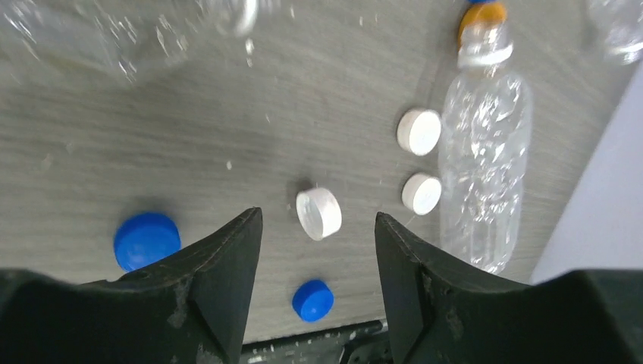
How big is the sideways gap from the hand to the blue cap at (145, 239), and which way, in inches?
left by 3.3 inches

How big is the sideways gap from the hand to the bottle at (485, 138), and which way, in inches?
right by 4.4 inches

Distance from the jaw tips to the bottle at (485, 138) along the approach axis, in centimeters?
8.2 centimeters

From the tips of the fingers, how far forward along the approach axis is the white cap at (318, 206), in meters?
0.032 meters

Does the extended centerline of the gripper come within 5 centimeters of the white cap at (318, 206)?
yep

